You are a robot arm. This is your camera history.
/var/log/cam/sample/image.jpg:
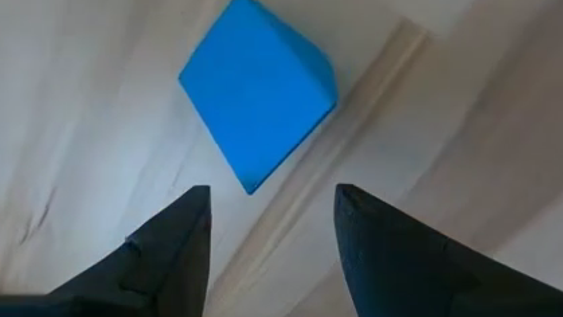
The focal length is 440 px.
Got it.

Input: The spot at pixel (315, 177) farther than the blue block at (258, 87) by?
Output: 3.3 centimeters
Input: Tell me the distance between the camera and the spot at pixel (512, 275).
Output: 6.7 centimeters
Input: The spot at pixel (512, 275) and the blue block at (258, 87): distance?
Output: 6.1 centimeters
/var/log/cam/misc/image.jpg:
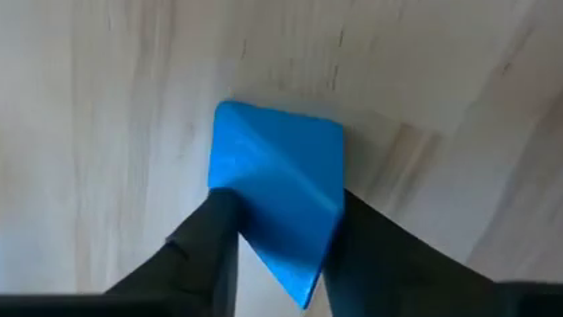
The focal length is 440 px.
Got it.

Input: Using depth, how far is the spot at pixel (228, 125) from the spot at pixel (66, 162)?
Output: 4.9 centimeters
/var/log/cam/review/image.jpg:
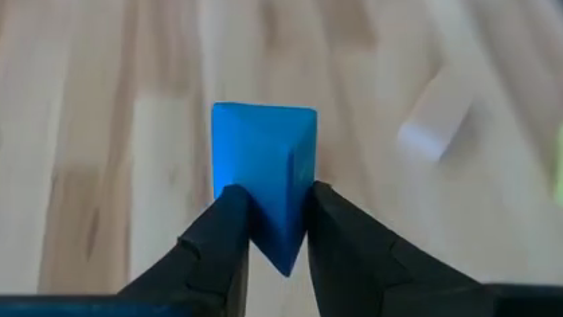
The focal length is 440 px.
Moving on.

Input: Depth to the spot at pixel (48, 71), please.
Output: 25.9 centimeters
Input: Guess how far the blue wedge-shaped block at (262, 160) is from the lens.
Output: 10.1 centimeters
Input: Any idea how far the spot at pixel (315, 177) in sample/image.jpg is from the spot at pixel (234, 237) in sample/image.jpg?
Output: 3.6 centimeters
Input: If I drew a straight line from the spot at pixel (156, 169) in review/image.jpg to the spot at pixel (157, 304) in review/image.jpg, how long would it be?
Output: 22.1 centimeters
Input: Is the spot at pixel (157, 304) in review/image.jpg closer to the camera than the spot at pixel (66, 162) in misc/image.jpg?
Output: yes
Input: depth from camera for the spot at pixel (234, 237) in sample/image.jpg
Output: 14.7 centimeters
